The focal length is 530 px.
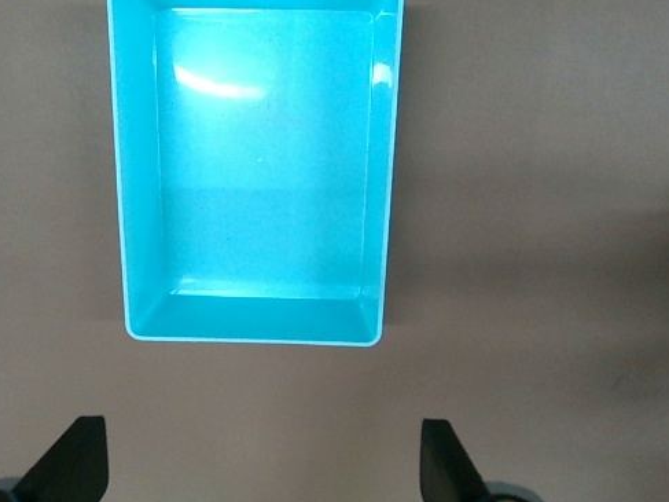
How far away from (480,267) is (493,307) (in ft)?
0.165

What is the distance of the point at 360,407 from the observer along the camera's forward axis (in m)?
0.635

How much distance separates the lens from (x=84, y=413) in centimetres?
61.7

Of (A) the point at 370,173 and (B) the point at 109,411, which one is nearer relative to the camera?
(A) the point at 370,173

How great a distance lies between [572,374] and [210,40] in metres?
0.546

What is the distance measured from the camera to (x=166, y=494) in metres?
0.651

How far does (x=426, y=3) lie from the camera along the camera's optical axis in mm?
529

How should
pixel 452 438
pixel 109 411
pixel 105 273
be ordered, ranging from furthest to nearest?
pixel 109 411, pixel 105 273, pixel 452 438

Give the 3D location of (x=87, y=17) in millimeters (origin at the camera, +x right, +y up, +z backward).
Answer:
(-247, 234, -512)

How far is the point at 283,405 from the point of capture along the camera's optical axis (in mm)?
628

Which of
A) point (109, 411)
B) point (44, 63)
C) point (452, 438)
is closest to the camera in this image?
point (452, 438)

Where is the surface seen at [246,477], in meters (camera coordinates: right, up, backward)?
(-0.109, -0.280, -0.650)

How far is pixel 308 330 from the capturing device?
526 mm

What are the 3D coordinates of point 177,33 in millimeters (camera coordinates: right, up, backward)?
(-157, 218, -521)

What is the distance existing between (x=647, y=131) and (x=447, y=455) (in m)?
0.561

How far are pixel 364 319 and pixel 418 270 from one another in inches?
3.56

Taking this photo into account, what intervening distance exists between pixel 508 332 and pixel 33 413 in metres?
0.569

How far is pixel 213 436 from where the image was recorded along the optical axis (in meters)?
0.634

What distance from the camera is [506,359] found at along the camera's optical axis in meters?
0.629

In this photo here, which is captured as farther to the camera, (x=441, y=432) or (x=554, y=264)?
(x=554, y=264)

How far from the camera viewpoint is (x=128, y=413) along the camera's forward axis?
2.036ft

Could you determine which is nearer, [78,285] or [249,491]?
[78,285]

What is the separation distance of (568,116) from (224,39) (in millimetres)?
360
